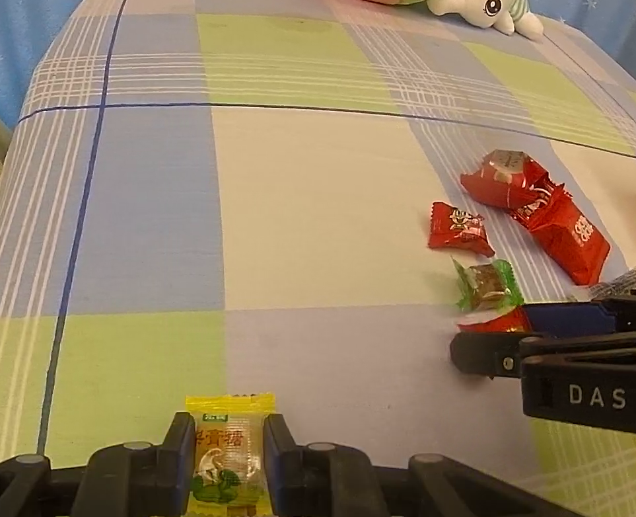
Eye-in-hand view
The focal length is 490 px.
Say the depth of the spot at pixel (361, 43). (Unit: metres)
0.452 metres

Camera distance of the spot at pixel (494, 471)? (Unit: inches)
7.8 inches

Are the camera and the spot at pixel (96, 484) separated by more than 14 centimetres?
no

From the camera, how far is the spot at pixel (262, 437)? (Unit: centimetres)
13.8 centimetres

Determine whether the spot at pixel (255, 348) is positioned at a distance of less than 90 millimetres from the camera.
no

